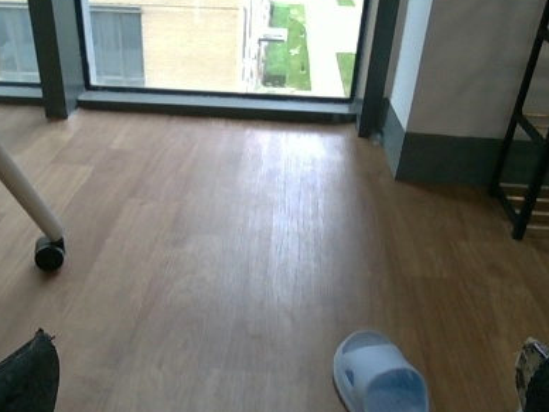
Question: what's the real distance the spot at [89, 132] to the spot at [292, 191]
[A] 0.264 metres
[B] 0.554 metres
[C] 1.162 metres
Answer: B

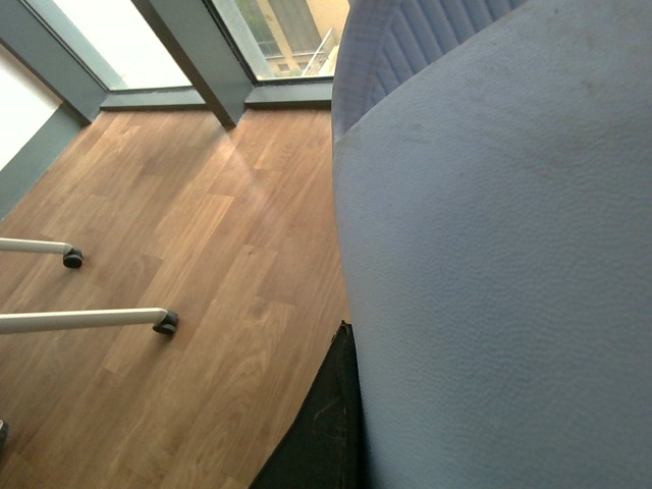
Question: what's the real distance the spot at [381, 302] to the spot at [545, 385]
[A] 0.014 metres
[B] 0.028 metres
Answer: B

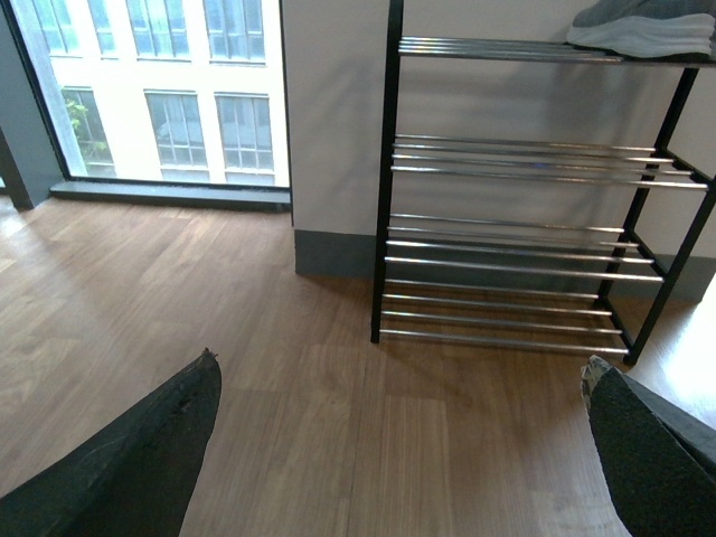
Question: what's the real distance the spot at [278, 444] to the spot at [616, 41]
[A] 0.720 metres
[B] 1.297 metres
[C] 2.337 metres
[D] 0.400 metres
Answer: A

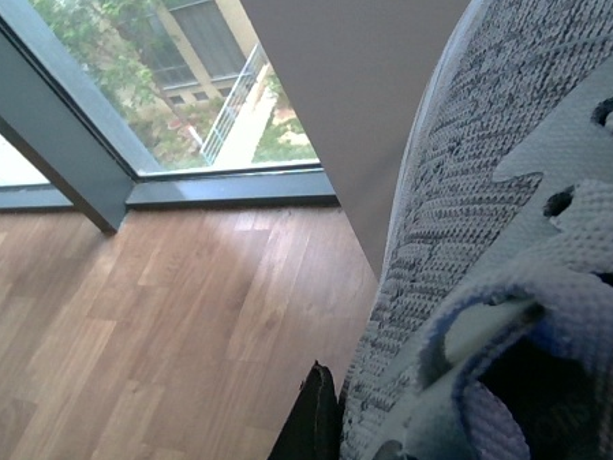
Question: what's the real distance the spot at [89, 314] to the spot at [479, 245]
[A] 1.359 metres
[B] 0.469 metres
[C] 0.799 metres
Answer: A

